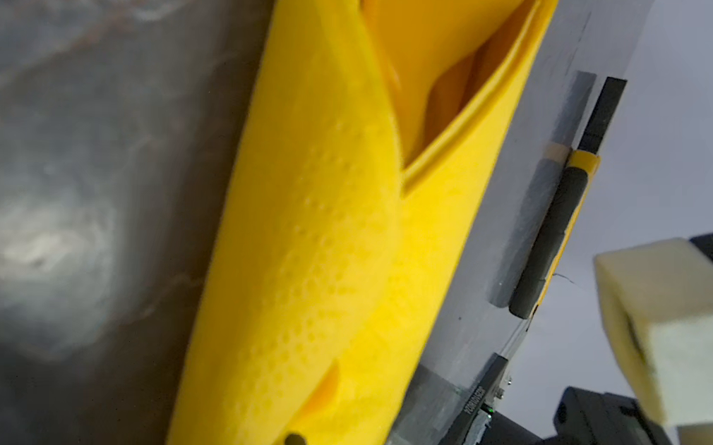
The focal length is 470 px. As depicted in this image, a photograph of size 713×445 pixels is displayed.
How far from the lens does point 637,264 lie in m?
0.13

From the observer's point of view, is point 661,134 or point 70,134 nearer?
point 70,134

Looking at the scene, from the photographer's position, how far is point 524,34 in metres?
0.08

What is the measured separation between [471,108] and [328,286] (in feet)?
0.12

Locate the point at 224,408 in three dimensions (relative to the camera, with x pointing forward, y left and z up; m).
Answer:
(0.066, 0.019, -0.025)

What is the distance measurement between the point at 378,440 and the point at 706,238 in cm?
9.2

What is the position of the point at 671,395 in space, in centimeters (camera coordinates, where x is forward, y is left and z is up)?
(12.2, -6.6, -3.5)

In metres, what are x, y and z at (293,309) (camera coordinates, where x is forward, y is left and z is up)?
(0.064, 0.009, -0.011)

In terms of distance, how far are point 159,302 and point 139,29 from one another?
0.109 feet

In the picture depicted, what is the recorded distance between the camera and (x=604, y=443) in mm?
175

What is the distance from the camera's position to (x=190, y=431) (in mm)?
68

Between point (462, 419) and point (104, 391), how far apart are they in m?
0.39

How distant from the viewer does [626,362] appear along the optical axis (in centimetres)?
14.2

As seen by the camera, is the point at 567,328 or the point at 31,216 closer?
the point at 31,216

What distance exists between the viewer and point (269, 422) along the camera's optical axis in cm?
7.0

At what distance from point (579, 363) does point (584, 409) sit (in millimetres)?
571

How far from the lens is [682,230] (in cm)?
61.6

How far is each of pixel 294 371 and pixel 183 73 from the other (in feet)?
0.14

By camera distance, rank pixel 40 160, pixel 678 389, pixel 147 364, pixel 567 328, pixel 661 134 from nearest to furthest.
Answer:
pixel 40 160 → pixel 147 364 → pixel 678 389 → pixel 661 134 → pixel 567 328

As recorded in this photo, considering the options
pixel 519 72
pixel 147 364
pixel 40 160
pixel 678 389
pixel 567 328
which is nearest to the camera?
pixel 40 160

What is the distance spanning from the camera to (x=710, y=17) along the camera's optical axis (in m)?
0.56

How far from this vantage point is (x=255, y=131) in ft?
0.20

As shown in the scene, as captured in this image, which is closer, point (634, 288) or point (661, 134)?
point (634, 288)
